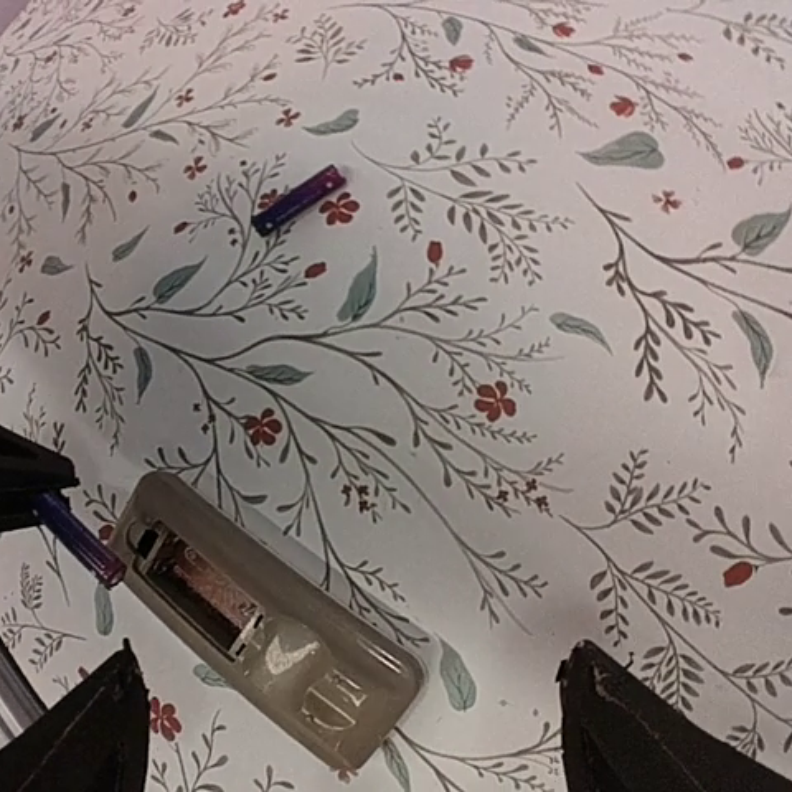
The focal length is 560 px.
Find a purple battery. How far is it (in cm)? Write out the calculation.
Pixel: (327, 180)
Endpoints: (256, 228), (338, 173)
Size in pixels = √((338 − 256)² + (228 − 173)²) = 99 px
Actual size ≈ 4.2 cm
Distance = focal length × actual size / size in pixels = 560 × 4.2 / 99 = 23.8 cm
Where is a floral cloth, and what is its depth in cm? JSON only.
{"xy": [525, 378], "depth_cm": 18.4}
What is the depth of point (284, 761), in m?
0.18
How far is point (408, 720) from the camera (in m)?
0.17
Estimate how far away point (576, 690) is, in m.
0.09
